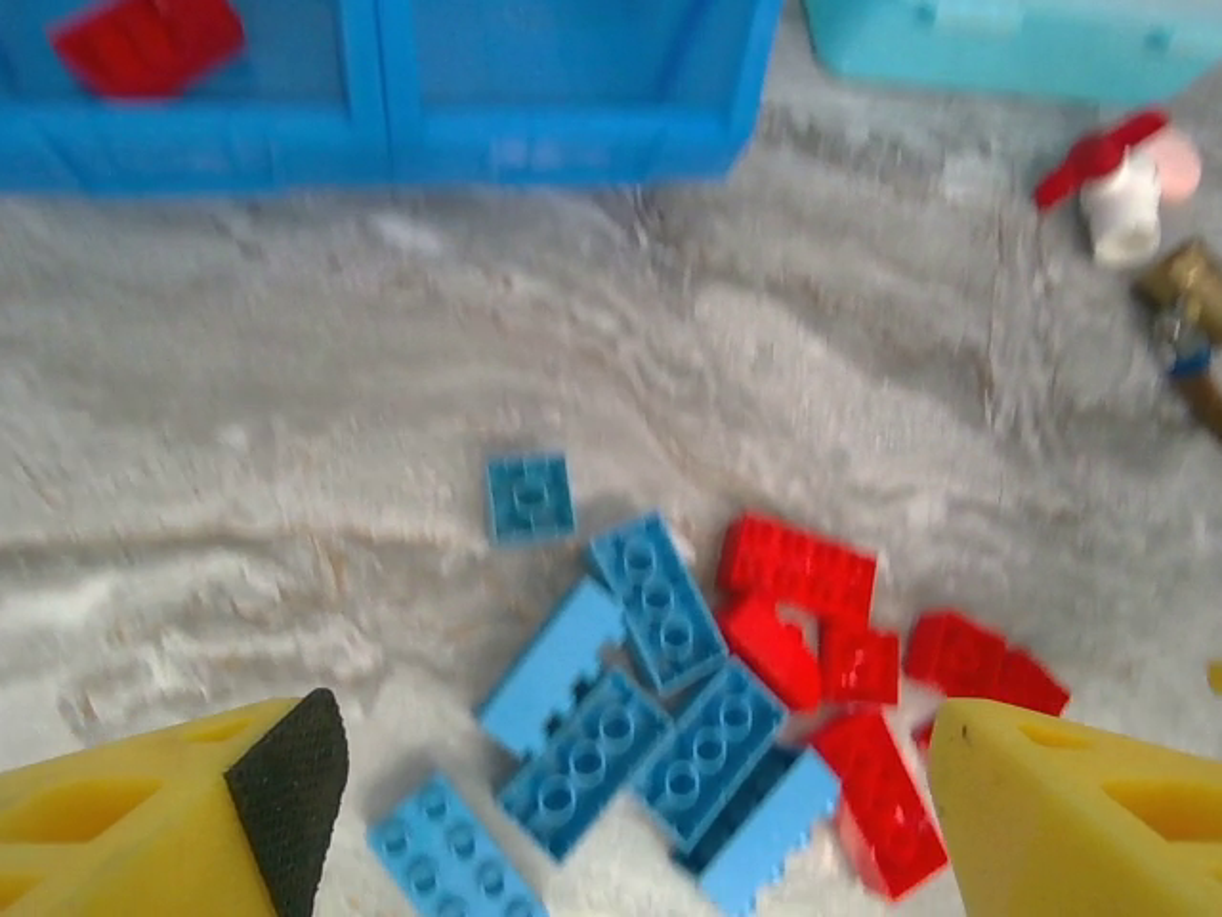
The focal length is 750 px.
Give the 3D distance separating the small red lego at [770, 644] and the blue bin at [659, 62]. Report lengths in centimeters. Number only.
29.3

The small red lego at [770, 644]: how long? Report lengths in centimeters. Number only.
4.8

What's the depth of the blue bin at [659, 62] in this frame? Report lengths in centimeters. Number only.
38.2

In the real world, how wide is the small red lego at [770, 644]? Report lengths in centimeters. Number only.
2.4

